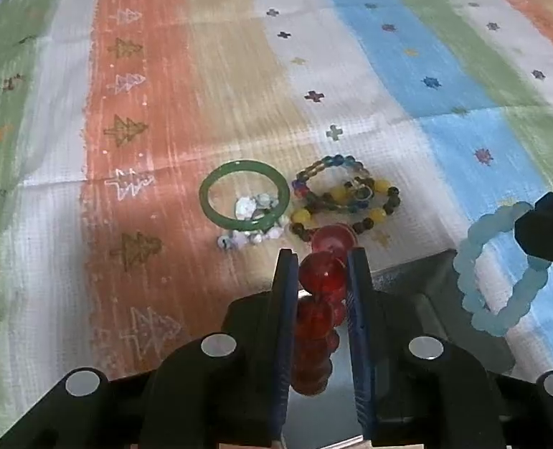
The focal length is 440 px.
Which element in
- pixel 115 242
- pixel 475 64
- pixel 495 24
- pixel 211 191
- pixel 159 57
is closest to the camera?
pixel 115 242

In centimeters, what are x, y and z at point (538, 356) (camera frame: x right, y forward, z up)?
(19.4, 28.3, -10.8)

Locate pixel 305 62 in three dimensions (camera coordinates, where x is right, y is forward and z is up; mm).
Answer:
(30, 459, 176)

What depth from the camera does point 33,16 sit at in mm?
489

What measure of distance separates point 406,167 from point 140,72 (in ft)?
0.956

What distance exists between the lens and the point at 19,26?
0.476 meters

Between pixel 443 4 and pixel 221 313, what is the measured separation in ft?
1.816

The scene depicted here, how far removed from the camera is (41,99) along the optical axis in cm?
40.5

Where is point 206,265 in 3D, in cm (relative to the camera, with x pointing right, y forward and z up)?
(-5.1, 32.3, -3.1)

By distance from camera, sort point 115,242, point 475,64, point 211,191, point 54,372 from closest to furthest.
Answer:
1. point 54,372
2. point 115,242
3. point 211,191
4. point 475,64

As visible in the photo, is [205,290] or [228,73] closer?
[205,290]

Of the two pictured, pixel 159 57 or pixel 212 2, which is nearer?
pixel 159 57

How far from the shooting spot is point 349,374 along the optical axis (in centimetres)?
27.7

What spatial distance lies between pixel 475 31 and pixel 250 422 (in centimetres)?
62.6

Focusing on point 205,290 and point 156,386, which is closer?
point 156,386

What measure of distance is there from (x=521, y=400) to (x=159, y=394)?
62 millimetres

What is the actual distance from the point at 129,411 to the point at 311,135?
0.354 meters

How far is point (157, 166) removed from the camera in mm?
370

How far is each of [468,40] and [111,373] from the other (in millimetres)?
563

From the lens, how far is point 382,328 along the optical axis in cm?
8.5

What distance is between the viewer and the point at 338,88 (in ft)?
1.442

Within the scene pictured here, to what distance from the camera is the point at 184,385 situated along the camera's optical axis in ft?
0.230

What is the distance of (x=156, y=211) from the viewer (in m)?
0.345
